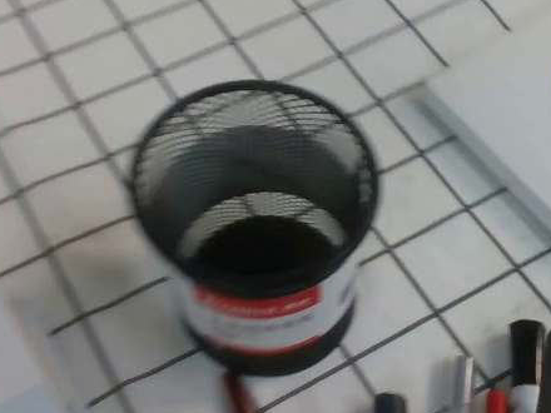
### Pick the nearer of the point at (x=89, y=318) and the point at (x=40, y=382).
The point at (x=40, y=382).

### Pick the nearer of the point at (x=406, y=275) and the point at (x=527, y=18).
The point at (x=406, y=275).

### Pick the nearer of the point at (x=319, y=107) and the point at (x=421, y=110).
The point at (x=319, y=107).

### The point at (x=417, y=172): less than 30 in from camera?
Yep.

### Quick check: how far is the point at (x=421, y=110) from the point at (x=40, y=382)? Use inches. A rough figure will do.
Around 9 in.

